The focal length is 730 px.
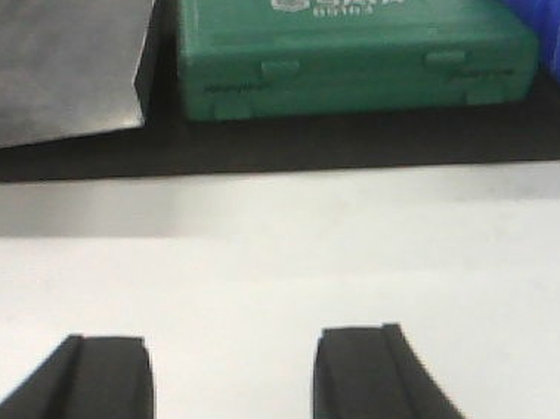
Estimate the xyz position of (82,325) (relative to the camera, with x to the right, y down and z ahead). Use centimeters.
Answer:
(-14.7, 8.6, 53.8)

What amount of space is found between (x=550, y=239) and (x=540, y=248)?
0.017 metres

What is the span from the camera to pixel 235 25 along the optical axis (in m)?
0.727

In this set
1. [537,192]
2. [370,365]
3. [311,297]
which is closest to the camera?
[370,365]

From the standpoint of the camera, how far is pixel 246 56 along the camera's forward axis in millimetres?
680

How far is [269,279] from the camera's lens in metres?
0.580

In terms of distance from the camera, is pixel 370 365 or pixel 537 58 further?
pixel 537 58

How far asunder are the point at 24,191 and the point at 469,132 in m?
0.433

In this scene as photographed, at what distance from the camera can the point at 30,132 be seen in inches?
24.00

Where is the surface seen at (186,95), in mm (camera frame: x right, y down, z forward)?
(-89, -110, 691)

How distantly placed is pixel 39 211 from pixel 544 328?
43.1cm

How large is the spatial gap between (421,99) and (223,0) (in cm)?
23.9

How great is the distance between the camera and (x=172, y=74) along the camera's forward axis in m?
0.751

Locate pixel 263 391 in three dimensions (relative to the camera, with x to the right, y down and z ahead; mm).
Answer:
(-11, 121, 488)

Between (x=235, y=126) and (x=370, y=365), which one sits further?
(x=235, y=126)

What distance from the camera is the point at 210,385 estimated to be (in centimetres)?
49.1

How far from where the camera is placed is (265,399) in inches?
18.99

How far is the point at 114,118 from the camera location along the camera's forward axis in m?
0.601

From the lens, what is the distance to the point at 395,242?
2.038ft

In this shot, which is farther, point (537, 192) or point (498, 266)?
point (537, 192)

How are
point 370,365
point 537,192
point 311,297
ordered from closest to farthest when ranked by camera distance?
point 370,365 → point 311,297 → point 537,192

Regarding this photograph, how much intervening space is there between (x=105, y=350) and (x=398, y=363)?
0.042 meters

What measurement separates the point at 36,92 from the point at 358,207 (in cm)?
33.2
